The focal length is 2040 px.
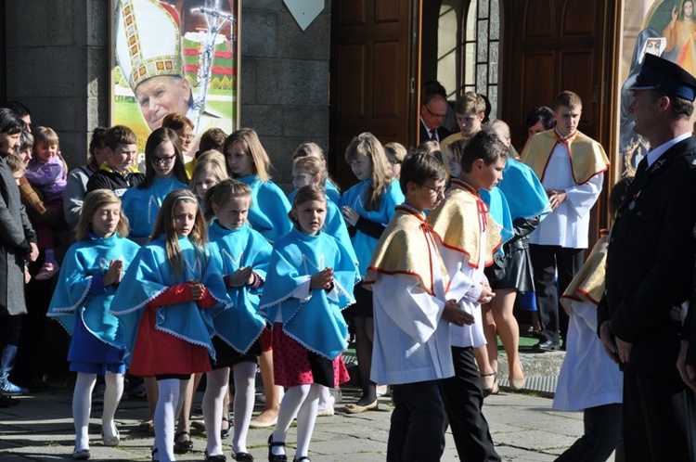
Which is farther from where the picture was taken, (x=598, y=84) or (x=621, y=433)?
(x=598, y=84)

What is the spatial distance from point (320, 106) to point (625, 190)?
8.21 m

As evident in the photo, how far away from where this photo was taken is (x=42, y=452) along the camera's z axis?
10.6 metres

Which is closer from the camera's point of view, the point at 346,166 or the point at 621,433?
the point at 621,433

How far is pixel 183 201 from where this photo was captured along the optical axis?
1029 cm

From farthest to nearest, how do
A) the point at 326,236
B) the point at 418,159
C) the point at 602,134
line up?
the point at 602,134, the point at 326,236, the point at 418,159

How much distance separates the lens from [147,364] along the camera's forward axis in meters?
10.1

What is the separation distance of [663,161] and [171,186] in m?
5.50

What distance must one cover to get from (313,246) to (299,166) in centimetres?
212

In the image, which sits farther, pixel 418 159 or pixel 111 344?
pixel 111 344

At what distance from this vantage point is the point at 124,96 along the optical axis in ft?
48.9

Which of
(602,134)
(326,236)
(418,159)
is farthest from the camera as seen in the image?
(602,134)

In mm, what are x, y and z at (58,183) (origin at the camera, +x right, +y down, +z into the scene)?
(-1947, -322, 13755)

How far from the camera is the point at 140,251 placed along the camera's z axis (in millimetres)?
10260

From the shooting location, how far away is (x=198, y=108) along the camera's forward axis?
51.5 ft

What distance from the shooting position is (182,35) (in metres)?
15.4

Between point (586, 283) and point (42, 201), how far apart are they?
5.40 meters

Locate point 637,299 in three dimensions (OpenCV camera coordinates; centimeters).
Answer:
(102, 24, 721)

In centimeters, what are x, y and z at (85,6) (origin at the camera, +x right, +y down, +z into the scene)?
(-188, -161, 1466)

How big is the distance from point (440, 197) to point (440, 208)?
0.27ft

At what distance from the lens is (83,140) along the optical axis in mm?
14775

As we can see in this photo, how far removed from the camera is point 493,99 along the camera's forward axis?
25259 mm

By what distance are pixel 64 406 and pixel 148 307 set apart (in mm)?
2758
